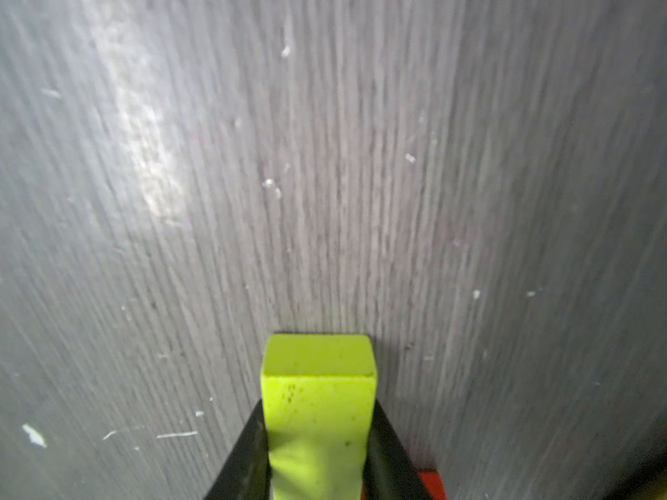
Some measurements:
**Please report the distance between the lens and pixel <466, 476>. (in millimetres) Leave out the unit.**
112

**Checking: how far is pixel <146, 202> from my camera right now, in millimetres? Leave out the unit.**
66

**what depth is pixel <552, 306> at
(in millimetres) Leave out the unit.**
79

**What is the depth value of pixel <251, 311>, in millimetres? Leave out the unit.**
79

**How far off is pixel <318, 322> from whoever took this picture, in millimetres? Leave out the unit.**
81

**In this picture, how far from the camera is pixel <181, 324>, in millimetres? Leave out the unit.**
81

**Please verify whether the lens is less than 90 millimeters from pixel <352, 227>.**
yep

